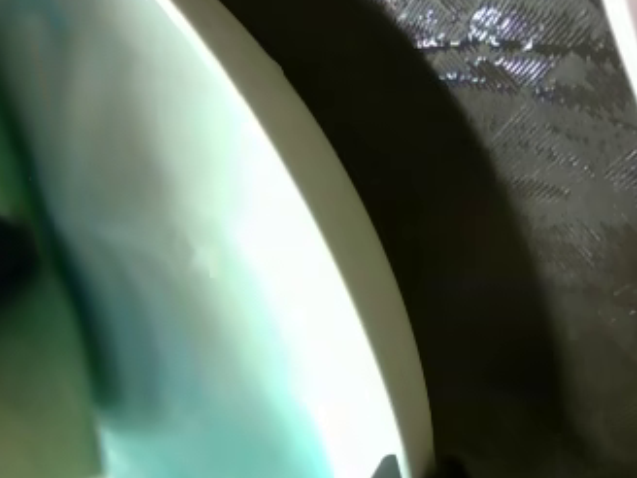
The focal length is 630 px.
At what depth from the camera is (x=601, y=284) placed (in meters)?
0.076

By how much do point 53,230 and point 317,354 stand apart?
0.070 meters

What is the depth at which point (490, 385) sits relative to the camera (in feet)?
0.302

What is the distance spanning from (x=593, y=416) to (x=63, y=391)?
11.2 centimetres

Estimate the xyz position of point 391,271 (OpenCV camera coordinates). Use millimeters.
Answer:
(11, 5, 92)

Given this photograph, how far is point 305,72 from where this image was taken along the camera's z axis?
95 millimetres

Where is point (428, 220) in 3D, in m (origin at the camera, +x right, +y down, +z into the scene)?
(0.016, -0.003, 0.090)

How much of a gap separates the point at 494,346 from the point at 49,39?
0.095m

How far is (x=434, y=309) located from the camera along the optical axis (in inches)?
3.71

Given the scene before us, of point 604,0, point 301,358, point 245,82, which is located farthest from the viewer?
point 301,358

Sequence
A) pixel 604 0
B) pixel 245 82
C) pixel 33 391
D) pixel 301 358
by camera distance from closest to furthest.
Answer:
1. pixel 604 0
2. pixel 245 82
3. pixel 301 358
4. pixel 33 391

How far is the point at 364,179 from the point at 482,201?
0.020 metres

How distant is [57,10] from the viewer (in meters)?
0.117

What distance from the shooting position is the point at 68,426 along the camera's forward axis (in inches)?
5.73

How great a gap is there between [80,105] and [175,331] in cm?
4.5

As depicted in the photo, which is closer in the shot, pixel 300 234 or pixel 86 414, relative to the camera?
pixel 300 234

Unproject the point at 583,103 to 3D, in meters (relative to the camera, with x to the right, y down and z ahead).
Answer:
(0.031, -0.016, 0.070)

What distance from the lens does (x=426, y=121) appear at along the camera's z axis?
0.085 m

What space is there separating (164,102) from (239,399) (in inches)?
2.21

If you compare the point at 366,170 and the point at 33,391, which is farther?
the point at 33,391

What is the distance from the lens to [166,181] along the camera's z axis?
11.6 centimetres

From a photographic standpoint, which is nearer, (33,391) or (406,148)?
(406,148)

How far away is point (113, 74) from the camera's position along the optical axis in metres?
0.116
